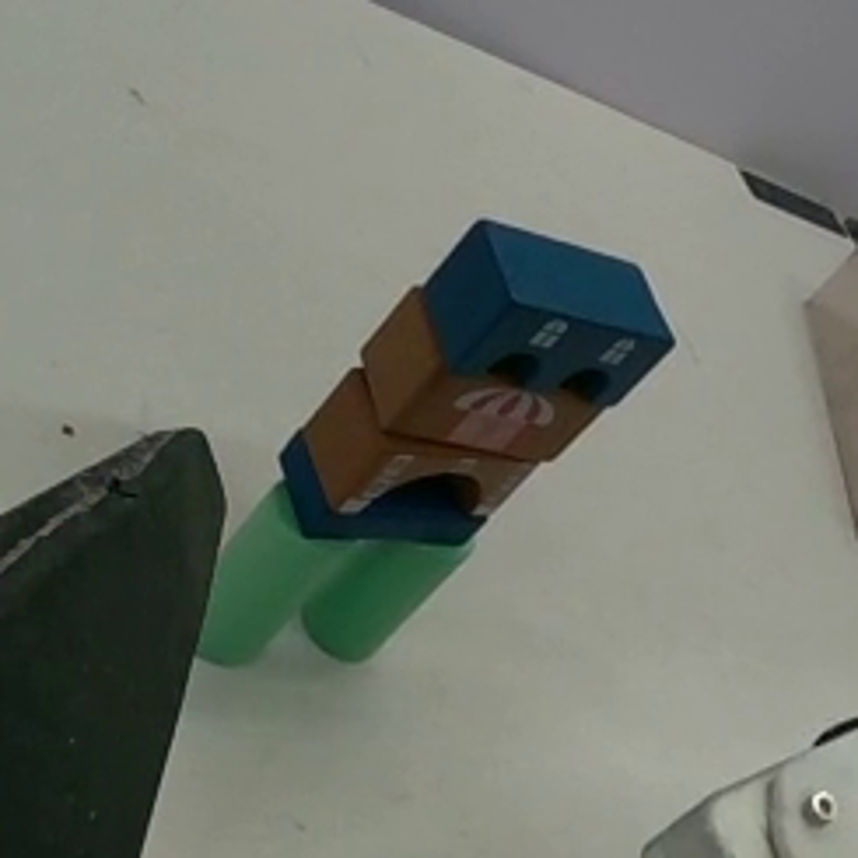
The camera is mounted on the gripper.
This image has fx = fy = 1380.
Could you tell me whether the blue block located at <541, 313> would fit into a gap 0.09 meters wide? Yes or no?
yes
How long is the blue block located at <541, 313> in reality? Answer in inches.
approximately 3 inches
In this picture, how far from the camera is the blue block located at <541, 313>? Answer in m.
approximately 0.34 meters
